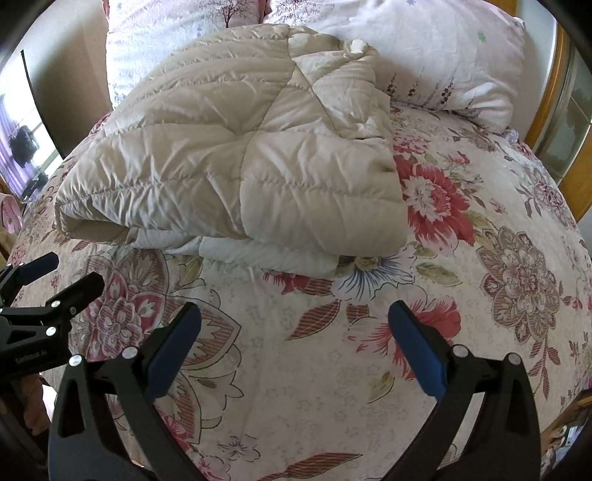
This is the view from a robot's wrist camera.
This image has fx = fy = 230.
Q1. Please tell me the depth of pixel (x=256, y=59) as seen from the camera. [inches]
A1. roughly 4.8 inches

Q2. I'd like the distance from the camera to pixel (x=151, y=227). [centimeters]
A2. roughly 9.7 centimeters

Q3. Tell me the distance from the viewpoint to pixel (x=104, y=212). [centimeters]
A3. roughly 8.7 centimeters

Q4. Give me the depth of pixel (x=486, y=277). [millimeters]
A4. roughly 120 millimeters

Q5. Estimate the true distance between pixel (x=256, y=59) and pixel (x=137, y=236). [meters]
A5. roughly 0.152 meters

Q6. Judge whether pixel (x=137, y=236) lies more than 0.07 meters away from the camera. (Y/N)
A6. Y

